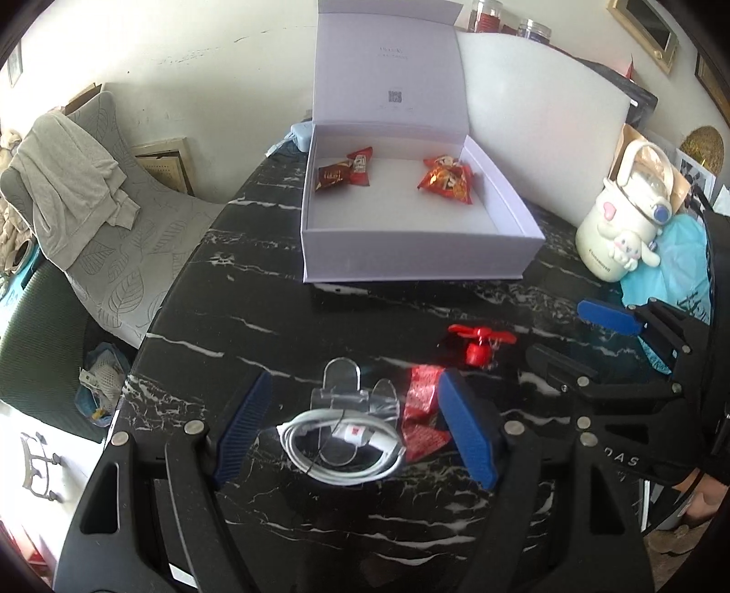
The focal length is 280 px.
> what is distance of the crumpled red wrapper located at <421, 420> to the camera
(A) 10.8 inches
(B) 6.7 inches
B
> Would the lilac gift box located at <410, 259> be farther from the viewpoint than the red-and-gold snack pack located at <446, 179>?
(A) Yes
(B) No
B
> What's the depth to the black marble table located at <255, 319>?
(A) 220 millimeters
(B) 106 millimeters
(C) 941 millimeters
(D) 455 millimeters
A
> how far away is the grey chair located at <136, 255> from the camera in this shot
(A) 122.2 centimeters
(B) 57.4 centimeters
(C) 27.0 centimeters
B
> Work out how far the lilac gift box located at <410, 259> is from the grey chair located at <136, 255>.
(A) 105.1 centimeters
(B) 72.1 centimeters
B
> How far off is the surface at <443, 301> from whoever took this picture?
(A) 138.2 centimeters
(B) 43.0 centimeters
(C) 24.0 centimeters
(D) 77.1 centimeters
C
